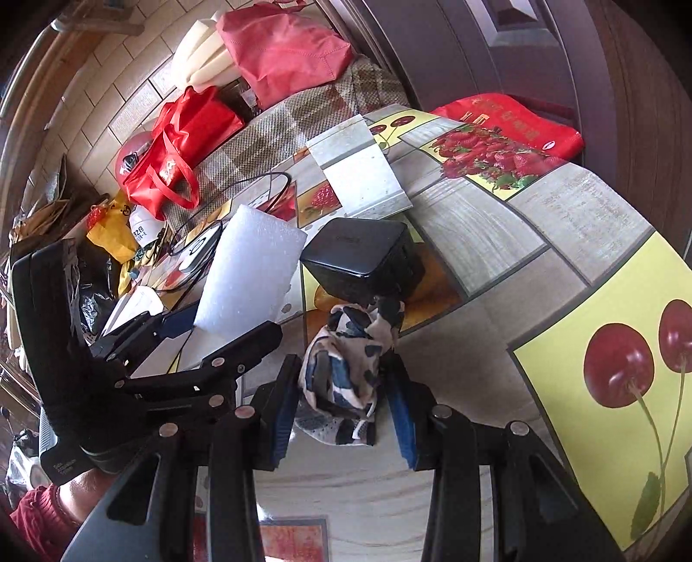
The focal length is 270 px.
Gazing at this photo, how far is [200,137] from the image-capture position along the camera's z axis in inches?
19.99

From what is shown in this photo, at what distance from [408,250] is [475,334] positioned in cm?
5.5

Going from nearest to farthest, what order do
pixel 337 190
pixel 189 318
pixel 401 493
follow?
pixel 401 493, pixel 189 318, pixel 337 190

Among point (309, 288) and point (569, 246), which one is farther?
point (309, 288)

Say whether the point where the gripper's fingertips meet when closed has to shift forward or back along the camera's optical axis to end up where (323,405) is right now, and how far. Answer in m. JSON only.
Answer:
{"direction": "back", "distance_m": 0.035}

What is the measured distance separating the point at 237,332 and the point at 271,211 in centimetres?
24.0

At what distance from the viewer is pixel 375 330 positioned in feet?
0.351

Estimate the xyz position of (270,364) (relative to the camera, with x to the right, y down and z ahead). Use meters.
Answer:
(-0.048, 0.047, 0.168)

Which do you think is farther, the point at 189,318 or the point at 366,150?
the point at 366,150

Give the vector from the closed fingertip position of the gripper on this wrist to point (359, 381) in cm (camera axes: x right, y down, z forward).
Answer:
(0.5, -0.4, -3.4)

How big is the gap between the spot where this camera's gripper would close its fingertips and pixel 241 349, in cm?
5.4

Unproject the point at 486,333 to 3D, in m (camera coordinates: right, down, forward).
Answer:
(0.067, 0.019, 0.111)

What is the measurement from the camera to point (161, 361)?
8.74 inches

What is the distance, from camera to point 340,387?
9.3 centimetres

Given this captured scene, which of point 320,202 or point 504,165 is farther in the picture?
point 320,202

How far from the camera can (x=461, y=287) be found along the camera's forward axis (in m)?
0.134

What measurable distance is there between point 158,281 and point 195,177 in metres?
0.262

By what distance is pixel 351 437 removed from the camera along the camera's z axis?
0.102 metres

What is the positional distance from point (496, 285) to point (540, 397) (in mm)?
62

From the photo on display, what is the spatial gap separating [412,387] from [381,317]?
3.3cm

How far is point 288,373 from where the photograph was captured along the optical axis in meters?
0.101

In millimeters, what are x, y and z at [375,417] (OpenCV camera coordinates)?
(15, 56, 111)

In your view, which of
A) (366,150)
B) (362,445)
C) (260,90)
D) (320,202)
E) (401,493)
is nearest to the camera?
(401,493)

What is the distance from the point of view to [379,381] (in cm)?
10.2

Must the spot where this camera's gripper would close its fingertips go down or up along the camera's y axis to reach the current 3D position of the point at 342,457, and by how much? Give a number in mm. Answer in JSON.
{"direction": "down", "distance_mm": 39}

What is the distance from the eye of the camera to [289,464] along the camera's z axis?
11.5cm

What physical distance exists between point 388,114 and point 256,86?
1.128ft
